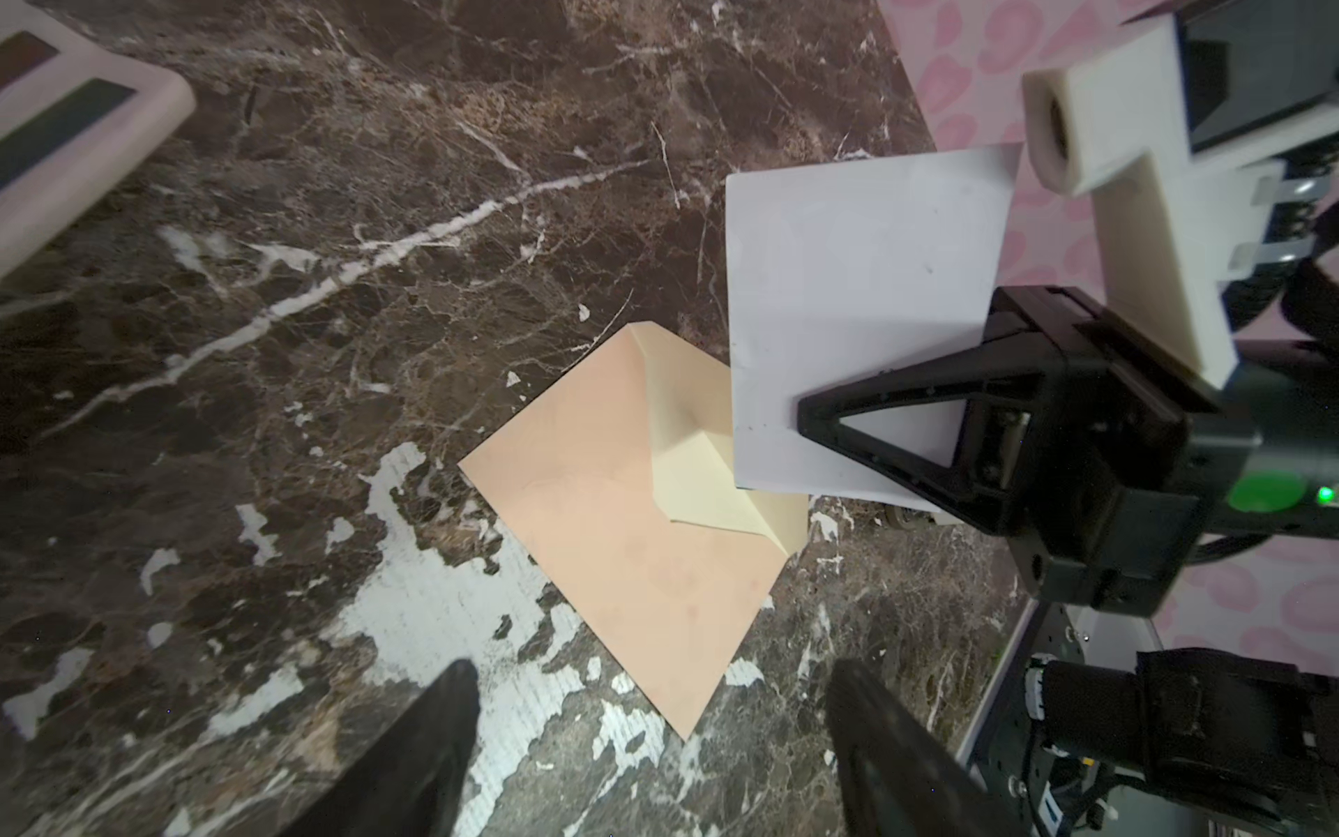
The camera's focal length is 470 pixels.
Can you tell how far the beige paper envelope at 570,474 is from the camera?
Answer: Around 221 millimetres
